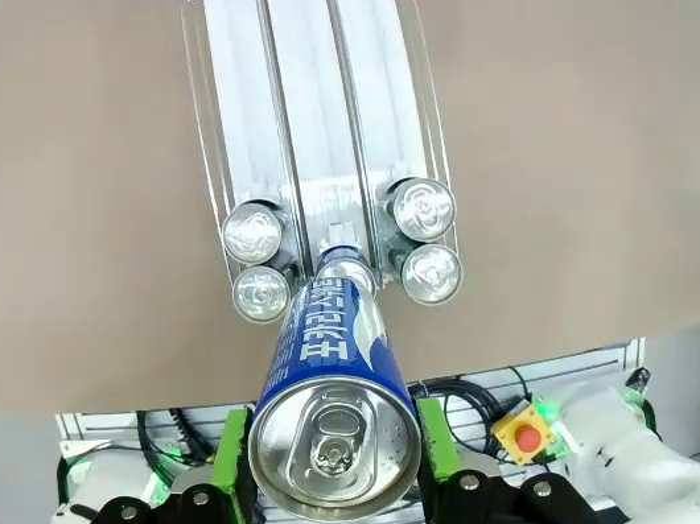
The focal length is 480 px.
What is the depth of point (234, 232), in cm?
40.9
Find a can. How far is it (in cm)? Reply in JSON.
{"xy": [334, 438], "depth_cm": 12.6}
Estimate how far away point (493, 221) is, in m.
0.51
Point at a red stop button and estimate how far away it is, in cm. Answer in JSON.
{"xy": [528, 440], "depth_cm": 61.8}
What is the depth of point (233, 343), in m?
0.56
